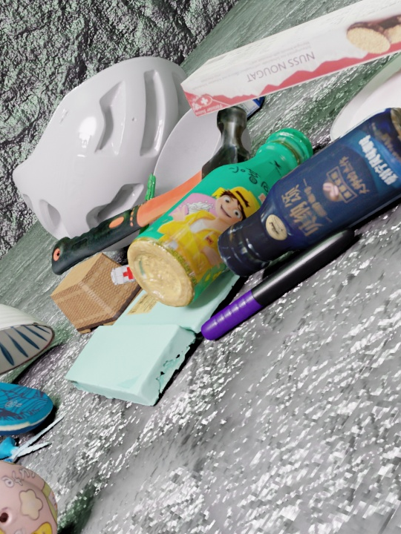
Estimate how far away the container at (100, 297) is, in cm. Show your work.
Edges: (119, 265), (67, 318)
True size ~ 8.6 cm
Size in the image = sqrt((119 - 67)**2 + (318 - 265)**2) = 74 px
Focal length ~ 680 px
Depth = focal length * true size / size in the image = 680 * 8.6 / 74 = 79.0 cm
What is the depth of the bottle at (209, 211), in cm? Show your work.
Edges: (141, 288), (304, 134)
True size ~ 19.2 cm
Size in the image = sqrt((304 - 141)**2 + (288 - 134)**2) = 224 px
Depth = focal length * true size / size in the image = 680 * 19.2 / 224 = 58.3 cm
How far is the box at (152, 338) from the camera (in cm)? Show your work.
Edges: (226, 270), (137, 404)
True size ~ 14.3 cm
Size in the image = sqrt((226 - 137)**2 + (404 - 270)**2) = 161 px
Depth = focal length * true size / size in the image = 680 * 14.3 / 161 = 60.4 cm
